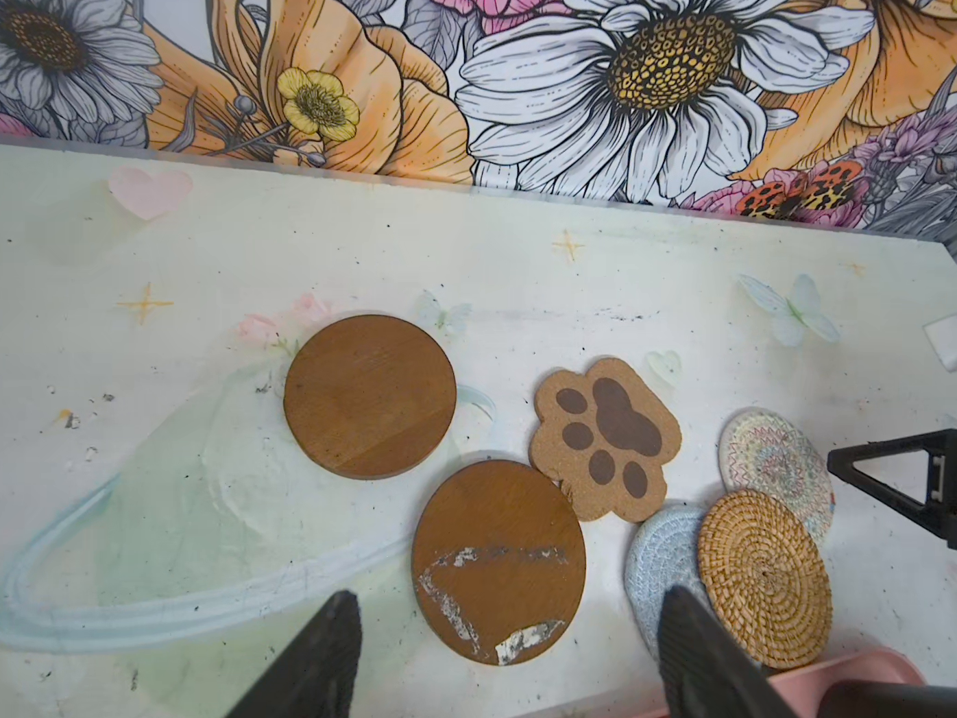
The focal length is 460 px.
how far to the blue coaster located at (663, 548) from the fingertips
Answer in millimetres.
260 mm

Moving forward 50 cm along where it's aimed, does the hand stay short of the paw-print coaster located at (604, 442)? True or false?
false

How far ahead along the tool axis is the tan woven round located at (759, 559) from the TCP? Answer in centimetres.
17 cm

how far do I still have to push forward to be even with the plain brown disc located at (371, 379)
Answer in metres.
0.21 m

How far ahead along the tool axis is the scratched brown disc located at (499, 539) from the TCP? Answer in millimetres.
147 mm

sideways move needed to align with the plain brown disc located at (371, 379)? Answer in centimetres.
left 9 cm

